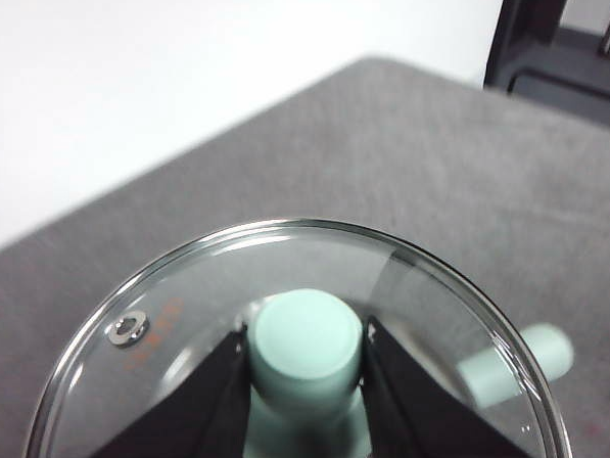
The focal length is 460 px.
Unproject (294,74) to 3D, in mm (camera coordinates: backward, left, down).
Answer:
(-715, 16, -239)

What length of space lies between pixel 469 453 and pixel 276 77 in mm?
673

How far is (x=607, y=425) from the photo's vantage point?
0.356 meters

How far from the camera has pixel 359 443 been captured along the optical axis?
4.54 inches

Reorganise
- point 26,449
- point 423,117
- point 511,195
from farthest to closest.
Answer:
point 423,117, point 511,195, point 26,449

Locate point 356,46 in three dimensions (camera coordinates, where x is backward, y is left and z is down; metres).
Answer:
(-0.800, -0.088, -0.315)

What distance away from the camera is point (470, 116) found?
2.258ft

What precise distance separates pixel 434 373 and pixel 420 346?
12 mm

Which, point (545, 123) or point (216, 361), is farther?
point (545, 123)

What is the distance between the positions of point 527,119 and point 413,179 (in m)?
0.243

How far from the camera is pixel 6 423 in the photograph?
351 millimetres

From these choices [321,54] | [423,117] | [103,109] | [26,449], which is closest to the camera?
[26,449]

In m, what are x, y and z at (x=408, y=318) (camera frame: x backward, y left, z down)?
(-0.186, -0.041, 0.036)

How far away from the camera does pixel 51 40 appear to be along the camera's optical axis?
43.3 centimetres

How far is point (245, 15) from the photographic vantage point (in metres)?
0.591

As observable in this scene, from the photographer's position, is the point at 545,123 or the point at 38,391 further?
the point at 545,123

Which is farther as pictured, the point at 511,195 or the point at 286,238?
the point at 511,195

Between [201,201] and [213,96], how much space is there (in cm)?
16.1

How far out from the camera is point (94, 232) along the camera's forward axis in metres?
0.502

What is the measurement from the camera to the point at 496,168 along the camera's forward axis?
597 mm

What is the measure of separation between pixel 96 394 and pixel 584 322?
422 millimetres

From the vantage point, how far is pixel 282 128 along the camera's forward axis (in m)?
0.657

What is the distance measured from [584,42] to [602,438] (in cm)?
315.9
